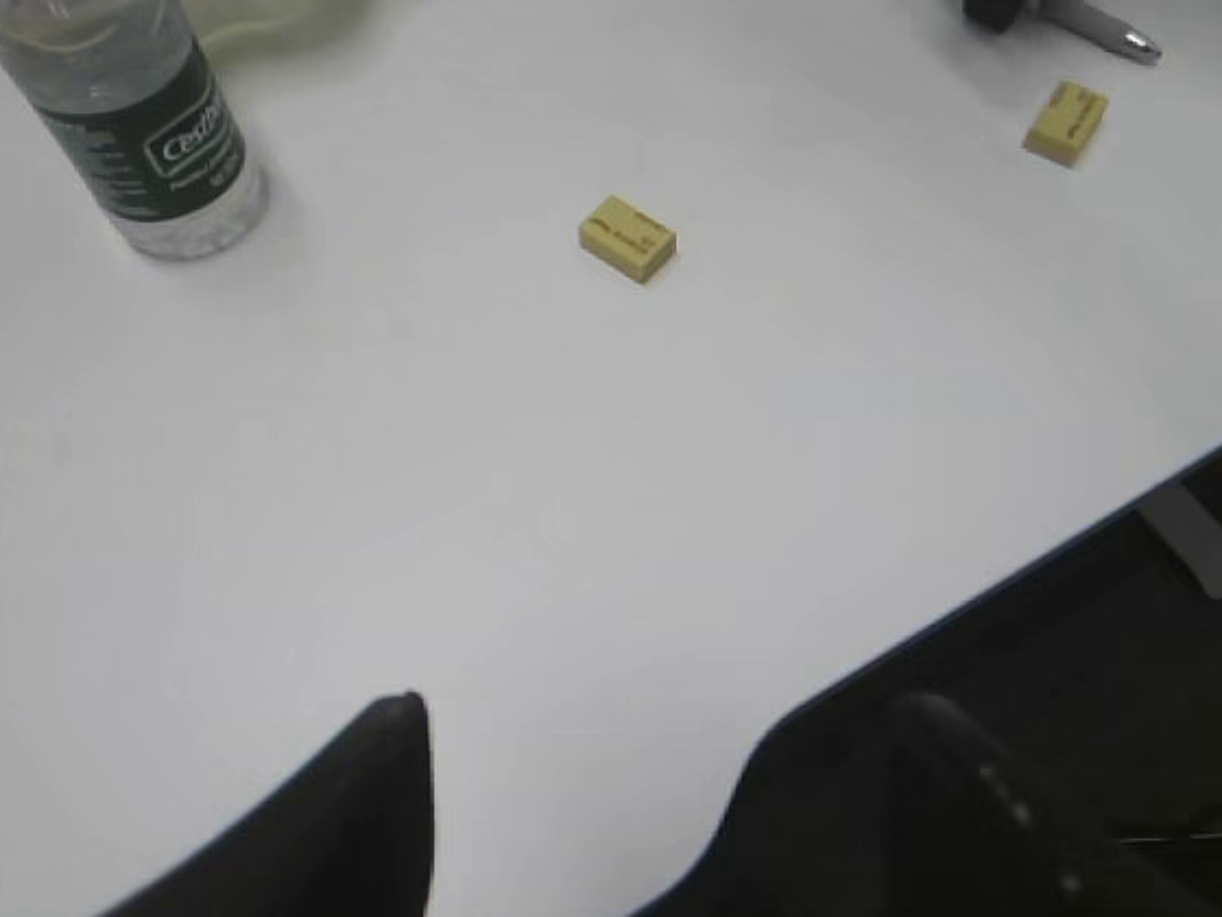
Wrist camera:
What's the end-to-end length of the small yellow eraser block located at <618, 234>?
approximately 3.3 cm
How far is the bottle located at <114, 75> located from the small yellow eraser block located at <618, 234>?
approximately 17.2 cm
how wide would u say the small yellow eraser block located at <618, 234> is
approximately 2.2 cm
